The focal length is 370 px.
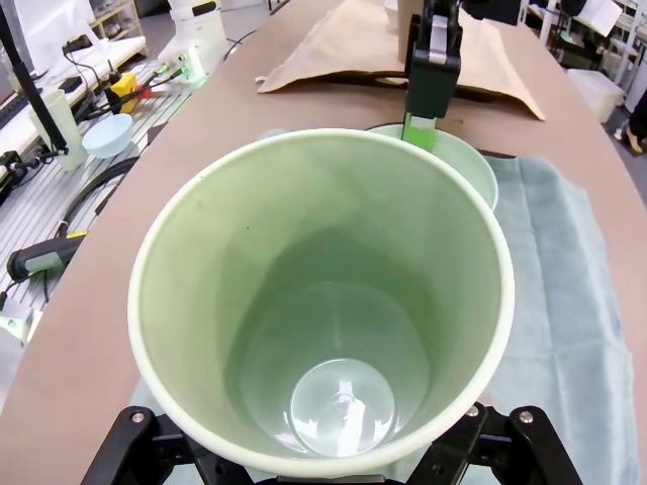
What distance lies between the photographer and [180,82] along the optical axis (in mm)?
762

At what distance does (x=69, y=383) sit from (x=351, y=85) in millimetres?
455

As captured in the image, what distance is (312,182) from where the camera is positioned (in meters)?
0.121

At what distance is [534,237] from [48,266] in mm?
613

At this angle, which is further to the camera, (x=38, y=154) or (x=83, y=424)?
(x=38, y=154)

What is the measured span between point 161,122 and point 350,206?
0.717 m

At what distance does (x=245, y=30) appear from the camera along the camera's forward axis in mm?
2971

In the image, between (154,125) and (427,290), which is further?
(154,125)

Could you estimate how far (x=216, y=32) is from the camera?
720mm

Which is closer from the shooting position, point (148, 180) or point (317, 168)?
point (317, 168)

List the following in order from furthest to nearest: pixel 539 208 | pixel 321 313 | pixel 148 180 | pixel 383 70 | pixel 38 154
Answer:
pixel 38 154, pixel 383 70, pixel 148 180, pixel 539 208, pixel 321 313

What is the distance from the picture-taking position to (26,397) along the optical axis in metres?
0.207

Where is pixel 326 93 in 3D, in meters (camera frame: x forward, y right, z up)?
(0.435, -0.003, 0.200)

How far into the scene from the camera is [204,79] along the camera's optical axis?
0.761m

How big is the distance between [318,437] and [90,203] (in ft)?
1.979

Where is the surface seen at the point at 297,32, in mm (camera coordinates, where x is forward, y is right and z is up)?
(595, -56, 405)

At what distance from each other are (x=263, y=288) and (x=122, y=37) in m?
3.652

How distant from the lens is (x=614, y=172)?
33.4cm

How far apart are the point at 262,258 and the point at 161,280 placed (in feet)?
0.147

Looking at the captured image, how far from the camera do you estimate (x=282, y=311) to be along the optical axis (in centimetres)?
15.3

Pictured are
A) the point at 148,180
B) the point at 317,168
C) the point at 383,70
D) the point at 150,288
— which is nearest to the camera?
the point at 150,288

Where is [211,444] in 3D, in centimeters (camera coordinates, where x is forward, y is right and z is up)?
(6.3, -2.3, -3.8)

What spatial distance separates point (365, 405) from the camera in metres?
0.162
